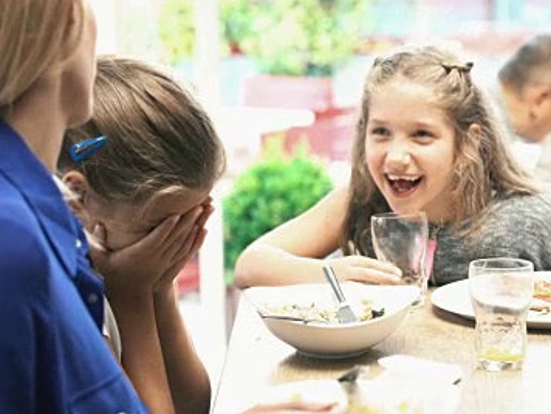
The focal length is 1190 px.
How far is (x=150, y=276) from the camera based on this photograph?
181 cm

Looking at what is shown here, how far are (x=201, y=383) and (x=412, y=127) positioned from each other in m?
0.71

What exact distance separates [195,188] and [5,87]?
679 millimetres

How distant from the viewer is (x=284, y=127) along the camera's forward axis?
456 centimetres

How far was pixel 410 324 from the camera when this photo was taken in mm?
1878

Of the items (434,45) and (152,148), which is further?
(434,45)

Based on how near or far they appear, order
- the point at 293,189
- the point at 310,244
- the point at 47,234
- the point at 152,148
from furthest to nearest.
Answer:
the point at 293,189 > the point at 310,244 > the point at 152,148 > the point at 47,234

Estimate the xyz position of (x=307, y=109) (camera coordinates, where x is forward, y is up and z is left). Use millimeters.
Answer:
(4591, 377, -123)

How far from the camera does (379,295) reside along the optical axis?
1.83 m

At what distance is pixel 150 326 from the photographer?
5.99ft

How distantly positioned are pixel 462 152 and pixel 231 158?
213 cm

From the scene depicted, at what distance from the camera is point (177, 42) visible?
14.4 feet

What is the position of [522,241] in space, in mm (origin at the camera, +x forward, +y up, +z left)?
(2324, -67, -487)

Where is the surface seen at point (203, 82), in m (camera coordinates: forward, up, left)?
(4.37, 0.45, 0.26)

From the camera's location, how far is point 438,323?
1882 millimetres

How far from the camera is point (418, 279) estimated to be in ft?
6.57

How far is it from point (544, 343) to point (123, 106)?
0.71 m

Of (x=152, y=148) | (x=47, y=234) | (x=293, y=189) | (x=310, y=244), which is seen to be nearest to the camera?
(x=47, y=234)

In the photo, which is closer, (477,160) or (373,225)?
(373,225)

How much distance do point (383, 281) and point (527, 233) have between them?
0.49 metres

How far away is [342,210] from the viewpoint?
2.48 m

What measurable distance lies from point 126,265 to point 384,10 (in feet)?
9.72

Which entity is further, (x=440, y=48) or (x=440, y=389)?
(x=440, y=48)
